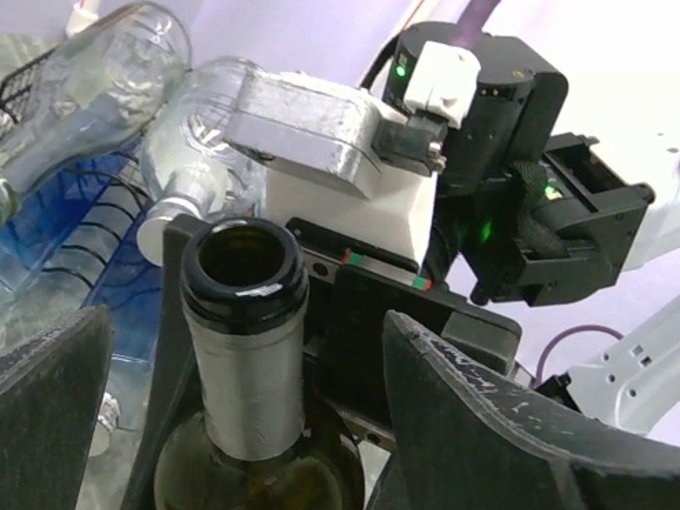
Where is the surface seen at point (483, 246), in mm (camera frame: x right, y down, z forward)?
(69, -5, 302)

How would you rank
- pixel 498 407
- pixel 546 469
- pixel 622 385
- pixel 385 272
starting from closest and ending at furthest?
pixel 546 469 → pixel 498 407 → pixel 385 272 → pixel 622 385

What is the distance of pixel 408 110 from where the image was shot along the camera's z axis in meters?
0.170

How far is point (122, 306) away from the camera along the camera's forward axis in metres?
0.374

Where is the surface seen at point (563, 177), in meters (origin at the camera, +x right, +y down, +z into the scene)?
(0.110, -0.039, 0.309)

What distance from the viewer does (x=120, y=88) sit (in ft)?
1.363

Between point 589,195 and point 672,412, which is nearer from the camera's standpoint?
point 589,195

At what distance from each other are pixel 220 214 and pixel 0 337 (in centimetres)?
17.8

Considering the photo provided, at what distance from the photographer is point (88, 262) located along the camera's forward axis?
0.478 meters

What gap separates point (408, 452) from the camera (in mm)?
122

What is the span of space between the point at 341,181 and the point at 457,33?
11.5 cm

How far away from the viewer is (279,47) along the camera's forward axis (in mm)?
905

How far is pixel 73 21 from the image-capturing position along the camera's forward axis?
0.744 m

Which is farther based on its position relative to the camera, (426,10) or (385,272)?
(426,10)

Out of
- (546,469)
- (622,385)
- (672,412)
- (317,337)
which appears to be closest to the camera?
(546,469)

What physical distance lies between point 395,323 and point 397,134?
0.057 m

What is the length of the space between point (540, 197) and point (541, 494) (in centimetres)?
23.3

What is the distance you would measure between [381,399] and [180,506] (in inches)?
3.06

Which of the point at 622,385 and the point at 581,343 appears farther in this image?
the point at 581,343

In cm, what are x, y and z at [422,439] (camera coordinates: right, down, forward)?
(1.5, 3.4, 11.1)

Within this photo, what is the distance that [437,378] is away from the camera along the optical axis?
102mm

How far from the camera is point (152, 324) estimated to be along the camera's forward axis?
375 millimetres

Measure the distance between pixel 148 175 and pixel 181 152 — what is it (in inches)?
1.10
